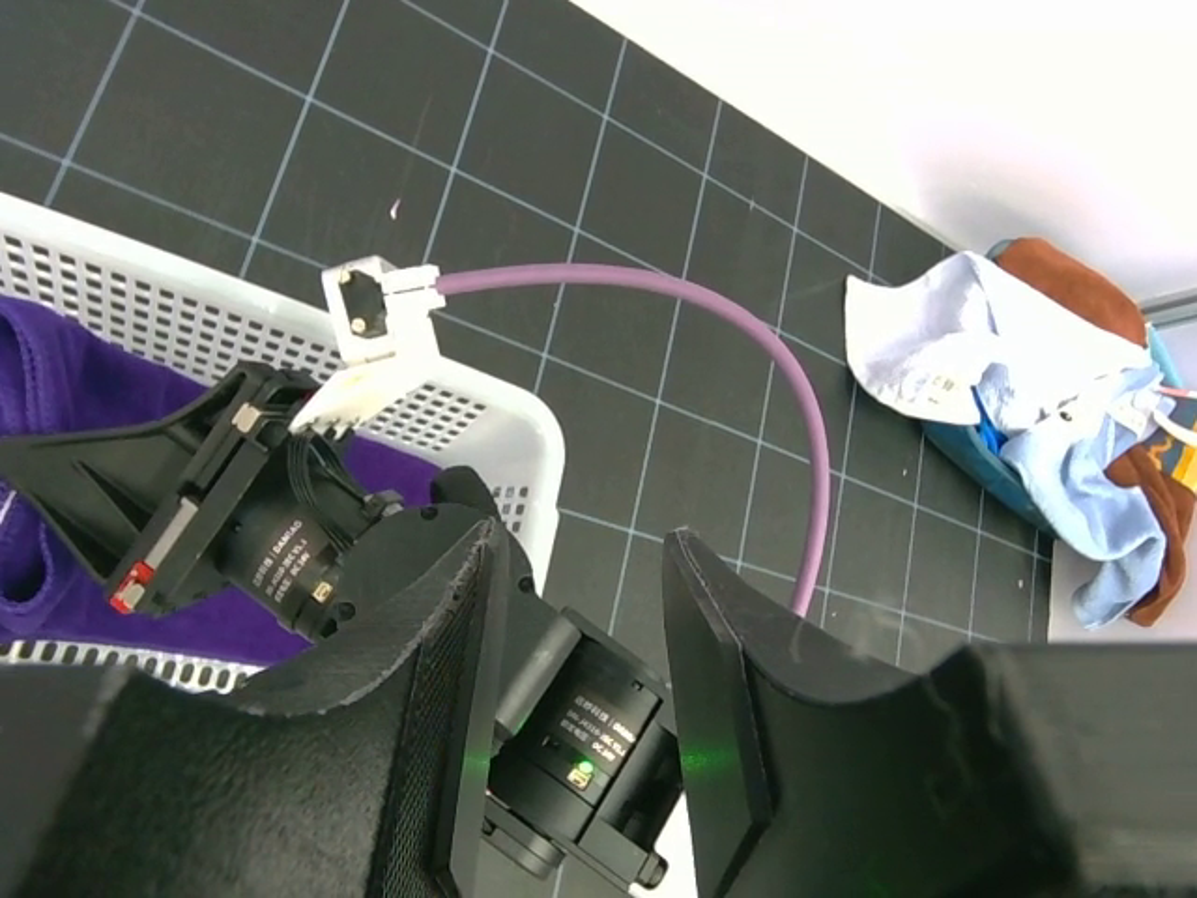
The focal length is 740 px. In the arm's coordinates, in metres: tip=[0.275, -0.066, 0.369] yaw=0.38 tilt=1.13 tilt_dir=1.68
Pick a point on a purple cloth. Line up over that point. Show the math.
Purple cloth: at (68, 382)
Going straight down, the gripper lands at: (310, 572)
Error right in the picture ≈ -0.119 m
Error up in the picture ≈ 0.074 m
Picture right, in the arm's axes = (cos(yaw), sin(yaw)) = (cos(0.38), sin(0.38)) = (0.929, 0.371)
Picture up, in the arm's axes = (-sin(yaw), cos(yaw)) = (-0.371, 0.929)
Move = error right × picture right + error up × picture up = -0.119 × (0.929, 0.371) + 0.074 × (-0.371, 0.929) = (-0.138, 0.025) m
Target = tip + move = (0.275, -0.066) + (-0.138, 0.025) = (0.137, -0.041) m
Length of the move = √((-0.138)² + 0.025²) = 0.140 m
Already lined up (within 0.02 m)? 0.140 ≥ 0.02, so no
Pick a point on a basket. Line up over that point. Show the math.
Basket: at (193, 318)
Going straight down, the gripper lands at: (310, 572)
Error right in the picture ≈ -0.077 m
Error up in the picture ≈ 0.125 m
Picture right, in the arm's axes = (cos(yaw), sin(yaw)) = (cos(0.38), sin(0.38)) = (0.929, 0.371)
Picture up, in the arm's axes = (-sin(yaw), cos(yaw)) = (-0.371, 0.929)
Move = error right × picture right + error up × picture up = -0.077 × (0.929, 0.371) + 0.125 × (-0.371, 0.929) = (-0.118, 0.088) m
Target = tip + move = (0.275, -0.066) + (-0.118, 0.088) = (0.157, 0.022) m
Length of the move = √((-0.118)² + 0.088²) = 0.147 m
Already lined up (within 0.02 m)? 0.147 ≥ 0.02, so no
